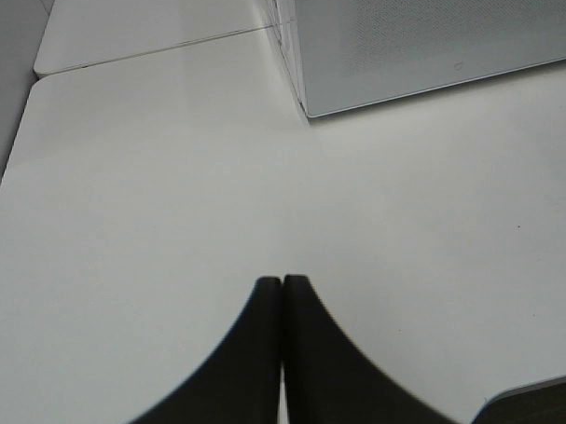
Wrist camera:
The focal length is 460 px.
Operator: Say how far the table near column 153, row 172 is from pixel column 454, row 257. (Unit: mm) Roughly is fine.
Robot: 335
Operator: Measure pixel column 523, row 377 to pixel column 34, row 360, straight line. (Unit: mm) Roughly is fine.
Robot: 393
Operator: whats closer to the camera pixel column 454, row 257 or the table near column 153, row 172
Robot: pixel column 454, row 257
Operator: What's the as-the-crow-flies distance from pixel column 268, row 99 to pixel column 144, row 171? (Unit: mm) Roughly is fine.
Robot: 178
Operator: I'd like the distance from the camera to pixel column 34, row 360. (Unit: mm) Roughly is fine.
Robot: 409
